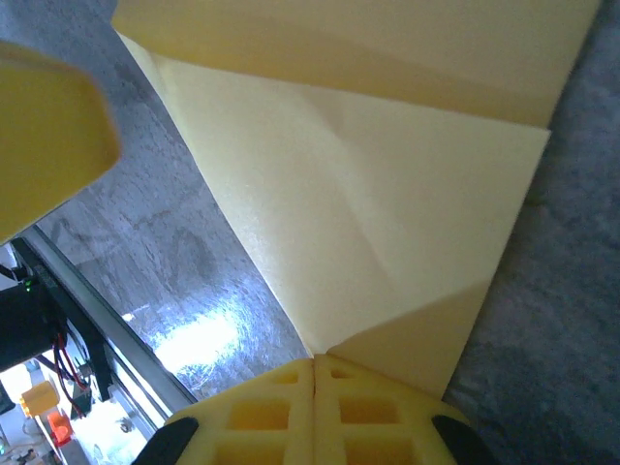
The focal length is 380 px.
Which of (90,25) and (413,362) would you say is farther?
(90,25)

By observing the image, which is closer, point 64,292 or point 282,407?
point 282,407

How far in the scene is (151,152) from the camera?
12.1 centimetres

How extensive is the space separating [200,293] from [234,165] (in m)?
0.058

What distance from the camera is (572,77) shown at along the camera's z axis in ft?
0.142

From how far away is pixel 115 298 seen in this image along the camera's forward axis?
0.672 ft

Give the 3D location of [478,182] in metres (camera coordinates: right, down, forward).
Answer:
(0.023, -0.007, 0.052)

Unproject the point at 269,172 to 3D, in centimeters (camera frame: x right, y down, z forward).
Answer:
(-0.9, -1.3, 8.1)

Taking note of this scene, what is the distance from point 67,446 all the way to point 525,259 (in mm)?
782

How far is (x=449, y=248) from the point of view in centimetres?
5.8

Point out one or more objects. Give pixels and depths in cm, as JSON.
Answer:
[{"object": "creased paper", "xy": [387, 194], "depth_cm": 6.2}]

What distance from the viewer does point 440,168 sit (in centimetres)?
5.5

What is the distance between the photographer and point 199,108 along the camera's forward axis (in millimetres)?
92

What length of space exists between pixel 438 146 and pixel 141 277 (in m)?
0.147

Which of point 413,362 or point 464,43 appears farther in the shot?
point 413,362

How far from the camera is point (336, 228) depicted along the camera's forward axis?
0.072m

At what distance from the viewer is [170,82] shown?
0.311 ft

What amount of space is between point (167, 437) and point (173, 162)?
7.8 cm
